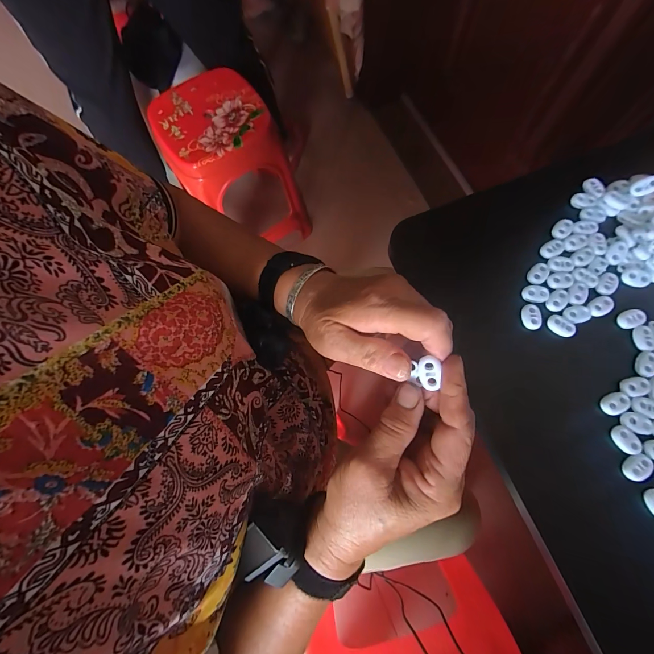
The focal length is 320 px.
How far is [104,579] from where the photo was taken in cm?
14.1

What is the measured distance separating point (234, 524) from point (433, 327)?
170 millimetres

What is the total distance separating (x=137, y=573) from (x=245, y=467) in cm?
7.5

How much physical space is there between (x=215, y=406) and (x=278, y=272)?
0.407 feet

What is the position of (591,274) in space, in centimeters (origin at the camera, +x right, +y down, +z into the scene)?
(23.9, -4.7, 28.7)

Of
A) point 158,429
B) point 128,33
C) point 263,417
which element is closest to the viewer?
point 158,429

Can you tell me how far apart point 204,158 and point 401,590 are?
928mm

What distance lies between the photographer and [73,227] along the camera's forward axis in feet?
0.571

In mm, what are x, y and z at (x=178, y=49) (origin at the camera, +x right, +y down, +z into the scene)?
(-468, -875, 1003)

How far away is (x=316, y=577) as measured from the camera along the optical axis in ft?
0.696

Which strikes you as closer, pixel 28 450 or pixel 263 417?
pixel 28 450

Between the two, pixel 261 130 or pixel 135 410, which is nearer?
pixel 135 410

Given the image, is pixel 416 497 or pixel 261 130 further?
pixel 261 130

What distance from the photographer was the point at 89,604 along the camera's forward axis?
0.137 metres

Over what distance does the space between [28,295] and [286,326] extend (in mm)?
167

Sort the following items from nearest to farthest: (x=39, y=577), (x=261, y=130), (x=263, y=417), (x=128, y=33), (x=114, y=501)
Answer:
(x=39, y=577)
(x=114, y=501)
(x=263, y=417)
(x=261, y=130)
(x=128, y=33)

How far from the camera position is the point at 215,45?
770mm

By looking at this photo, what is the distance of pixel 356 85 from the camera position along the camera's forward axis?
1.290m

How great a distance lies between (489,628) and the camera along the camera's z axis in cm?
47.1

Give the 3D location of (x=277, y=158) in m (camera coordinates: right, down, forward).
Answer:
(-0.126, -0.429, 0.809)

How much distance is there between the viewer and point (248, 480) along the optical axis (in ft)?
0.690

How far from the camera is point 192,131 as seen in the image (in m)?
0.760

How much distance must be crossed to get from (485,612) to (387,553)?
0.202 meters
